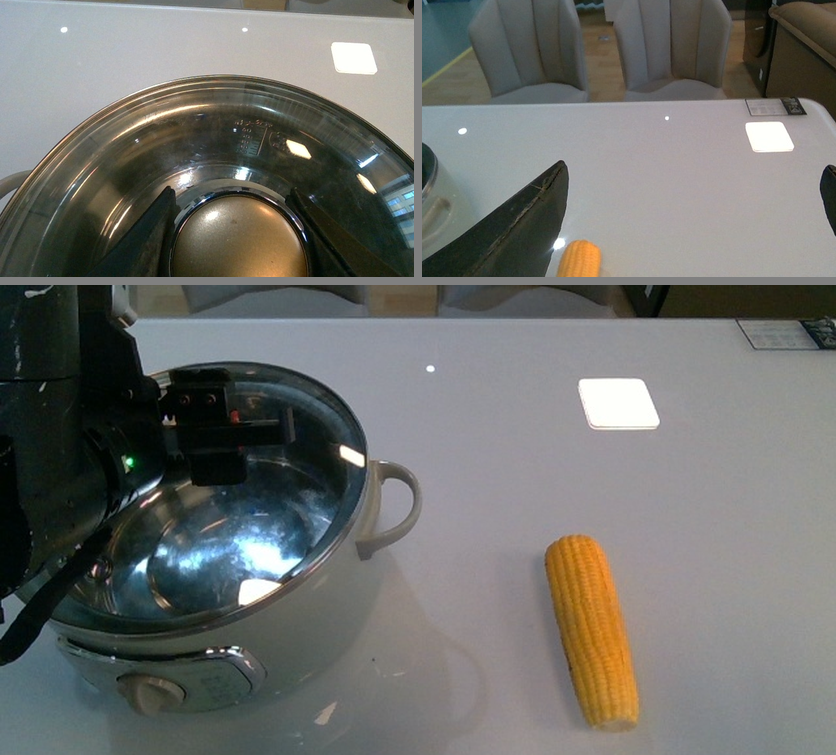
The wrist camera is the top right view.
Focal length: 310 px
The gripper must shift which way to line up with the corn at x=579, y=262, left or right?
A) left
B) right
A
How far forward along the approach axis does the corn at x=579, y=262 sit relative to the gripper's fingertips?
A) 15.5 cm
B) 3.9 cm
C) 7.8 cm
A
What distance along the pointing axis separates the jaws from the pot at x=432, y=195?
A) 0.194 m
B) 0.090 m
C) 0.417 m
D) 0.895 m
A
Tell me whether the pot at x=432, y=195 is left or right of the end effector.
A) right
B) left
B
